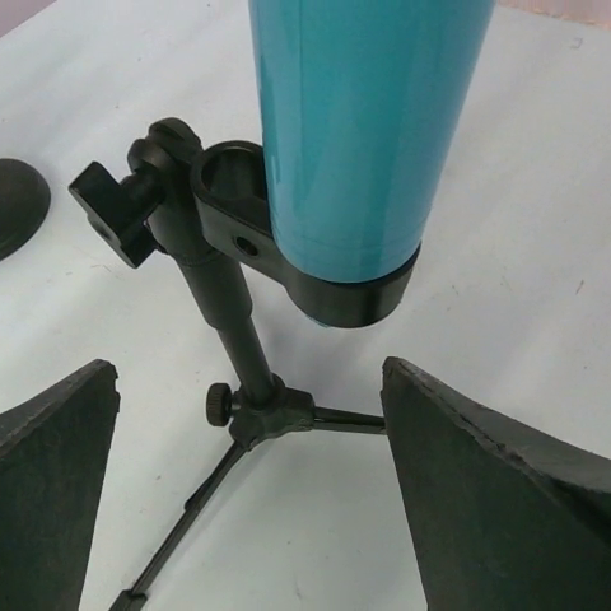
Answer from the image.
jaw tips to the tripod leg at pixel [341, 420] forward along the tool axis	52 millimeters
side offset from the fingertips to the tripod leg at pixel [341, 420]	right: 47 millimeters
